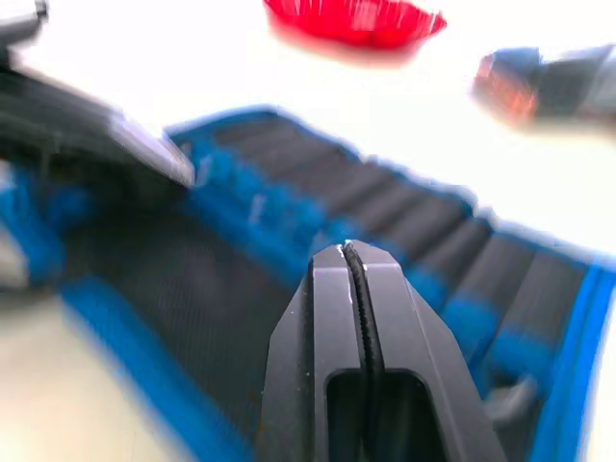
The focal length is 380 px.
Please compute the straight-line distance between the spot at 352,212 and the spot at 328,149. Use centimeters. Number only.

7

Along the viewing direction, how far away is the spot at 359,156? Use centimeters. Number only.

23

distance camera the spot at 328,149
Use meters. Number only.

0.22

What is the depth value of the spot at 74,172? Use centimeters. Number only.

14

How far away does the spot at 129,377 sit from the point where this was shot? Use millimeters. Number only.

112

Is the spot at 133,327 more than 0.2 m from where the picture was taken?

no

